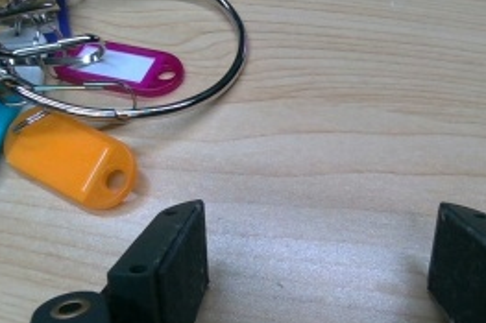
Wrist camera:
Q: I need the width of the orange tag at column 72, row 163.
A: ~2.2 cm
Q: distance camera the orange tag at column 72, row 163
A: ~11.8 cm
